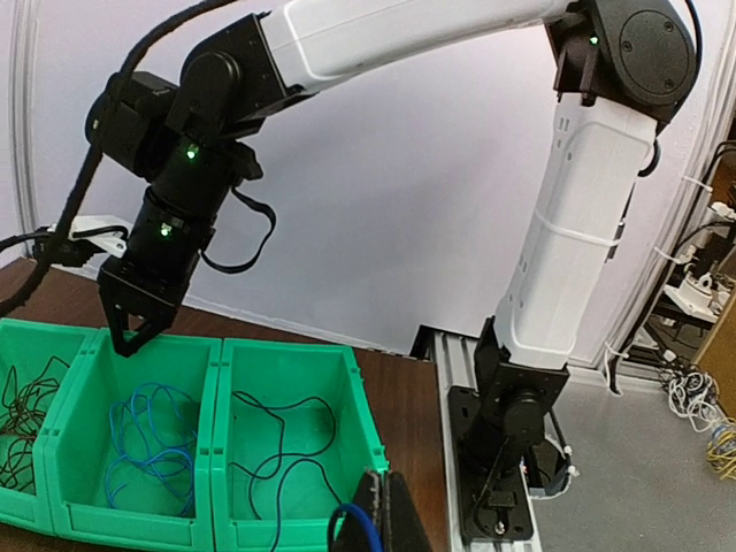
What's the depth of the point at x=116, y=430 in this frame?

Approximately 286 millimetres.

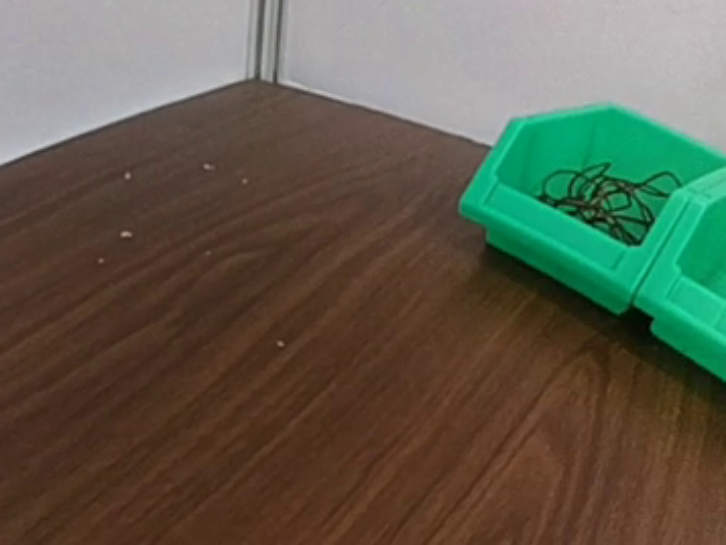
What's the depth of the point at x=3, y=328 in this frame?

Approximately 301 millimetres.

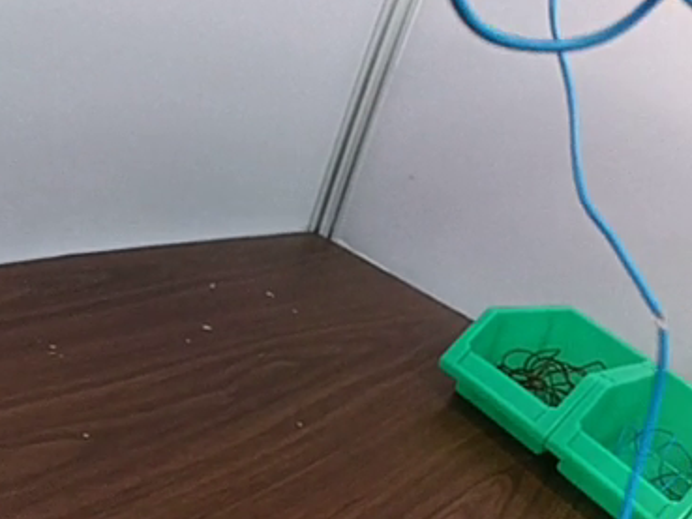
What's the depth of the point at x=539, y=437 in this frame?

Approximately 448 millimetres.

